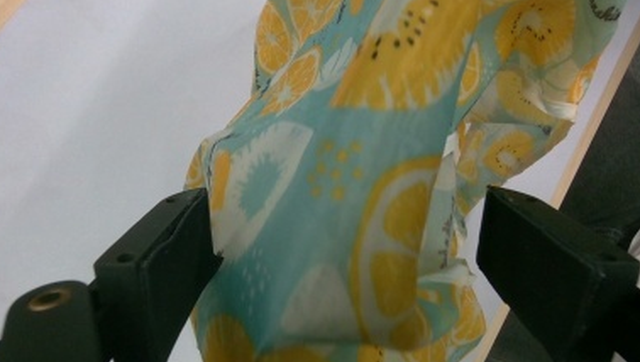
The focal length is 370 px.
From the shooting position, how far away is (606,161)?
476mm

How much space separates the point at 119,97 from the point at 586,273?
34.5 centimetres

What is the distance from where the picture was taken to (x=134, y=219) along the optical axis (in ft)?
0.997

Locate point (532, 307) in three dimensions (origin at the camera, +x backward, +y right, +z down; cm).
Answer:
(-8.2, 4.7, 2.8)

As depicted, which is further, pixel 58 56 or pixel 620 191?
pixel 620 191

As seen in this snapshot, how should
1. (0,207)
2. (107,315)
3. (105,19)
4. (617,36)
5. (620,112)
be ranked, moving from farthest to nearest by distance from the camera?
(620,112), (617,36), (105,19), (0,207), (107,315)

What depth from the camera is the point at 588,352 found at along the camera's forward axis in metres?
0.071

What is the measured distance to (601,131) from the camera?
0.474m

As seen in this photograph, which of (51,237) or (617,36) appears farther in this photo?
(617,36)

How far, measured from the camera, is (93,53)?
12.48 inches

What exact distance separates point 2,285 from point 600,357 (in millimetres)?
380

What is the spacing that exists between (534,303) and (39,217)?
351mm

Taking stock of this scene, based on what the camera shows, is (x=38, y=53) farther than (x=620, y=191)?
No

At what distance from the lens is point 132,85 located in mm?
318

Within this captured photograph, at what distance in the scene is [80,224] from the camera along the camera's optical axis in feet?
0.978

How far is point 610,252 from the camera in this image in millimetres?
67

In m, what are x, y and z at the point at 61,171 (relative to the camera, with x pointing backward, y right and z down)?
(-0.301, -0.217, -0.008)

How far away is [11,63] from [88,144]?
98 mm

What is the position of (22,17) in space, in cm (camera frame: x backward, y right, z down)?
(-31.4, -26.0, -14.3)

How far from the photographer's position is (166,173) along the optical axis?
1.024ft

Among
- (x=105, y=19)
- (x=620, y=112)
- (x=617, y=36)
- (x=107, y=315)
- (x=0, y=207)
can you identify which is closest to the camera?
(x=107, y=315)

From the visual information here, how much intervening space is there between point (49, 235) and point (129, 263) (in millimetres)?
300

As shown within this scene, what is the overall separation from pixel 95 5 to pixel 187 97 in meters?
0.117
